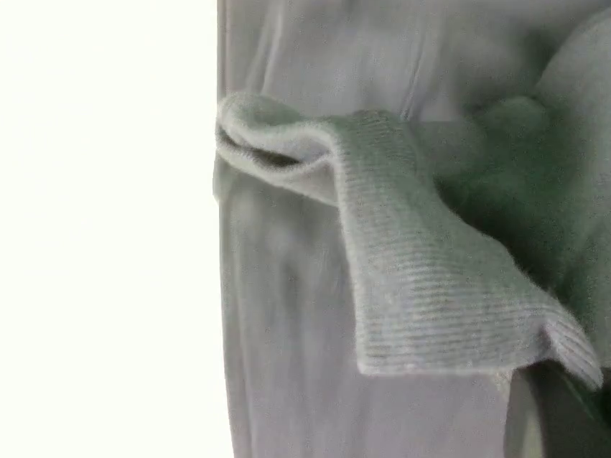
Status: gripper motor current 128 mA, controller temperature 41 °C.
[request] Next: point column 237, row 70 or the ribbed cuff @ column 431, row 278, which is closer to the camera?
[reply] The ribbed cuff @ column 431, row 278
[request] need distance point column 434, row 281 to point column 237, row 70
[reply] 13.5 cm
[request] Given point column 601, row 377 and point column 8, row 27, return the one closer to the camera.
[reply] Point column 601, row 377
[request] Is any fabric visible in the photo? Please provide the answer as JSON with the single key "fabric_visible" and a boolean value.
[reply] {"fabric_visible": true}
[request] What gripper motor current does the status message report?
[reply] The status message reports a gripper motor current of 128 mA.
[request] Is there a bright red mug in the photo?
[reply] No, there is no bright red mug in view.
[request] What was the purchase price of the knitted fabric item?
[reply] The purchase price of the item cannot be determined from the photo.
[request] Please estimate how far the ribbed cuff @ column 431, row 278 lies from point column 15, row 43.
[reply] 17.1 cm
